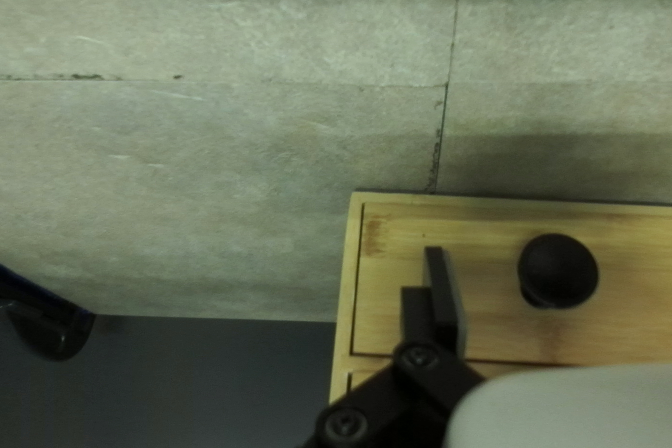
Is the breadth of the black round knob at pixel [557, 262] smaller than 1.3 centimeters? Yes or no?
no
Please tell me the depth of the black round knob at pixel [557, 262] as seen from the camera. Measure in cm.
19.6
